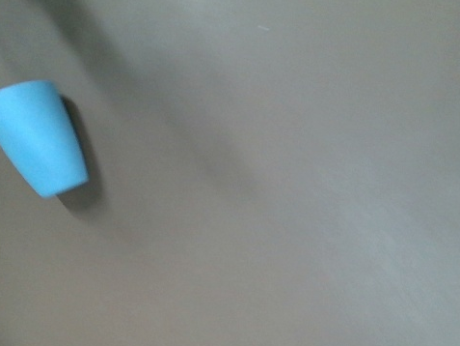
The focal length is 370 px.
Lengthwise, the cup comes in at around 11.5 centimetres.
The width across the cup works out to 7.4 centimetres.
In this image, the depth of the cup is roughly 38.3 centimetres.
